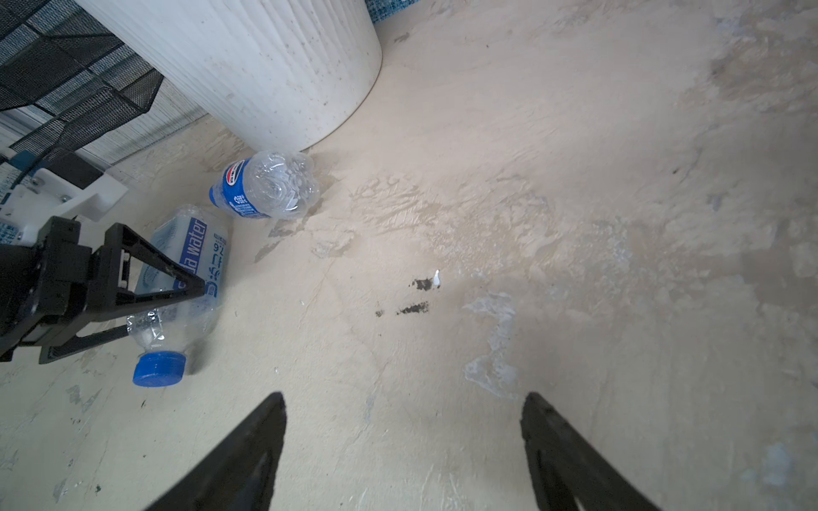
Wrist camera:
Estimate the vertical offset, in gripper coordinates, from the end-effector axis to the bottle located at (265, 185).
2.4 cm up.
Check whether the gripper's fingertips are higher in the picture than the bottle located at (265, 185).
No.
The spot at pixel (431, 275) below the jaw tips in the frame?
No.
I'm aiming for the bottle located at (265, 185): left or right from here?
Left.
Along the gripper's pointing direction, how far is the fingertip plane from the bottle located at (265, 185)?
18.5 cm.
